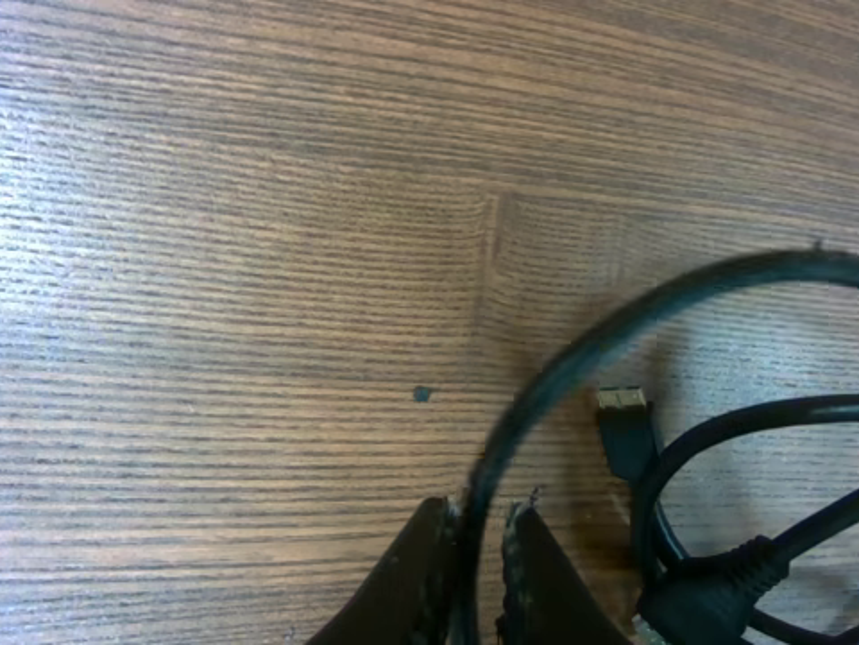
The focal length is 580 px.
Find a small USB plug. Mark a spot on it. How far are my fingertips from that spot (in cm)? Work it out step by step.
Where the fingertips would meet: at (481, 529), depth ~ 9.5 cm
Small USB plug: at (623, 425), depth ~ 15.7 cm
Ahead = object depth - fingertip depth = 15.7 - 9.5 = 6.2 cm
Right of the fingertips ~ 3.8 cm
Down from the fingertips ~ -0.6 cm
Distance = sqrt(ahead**2 + right**2 + down**2) = sqrt(6.2**2 + 3.8**2 + (-0.6)**2) = 7.3 cm
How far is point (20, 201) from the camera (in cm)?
11.9
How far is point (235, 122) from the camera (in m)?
0.13
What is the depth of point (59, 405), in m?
0.12
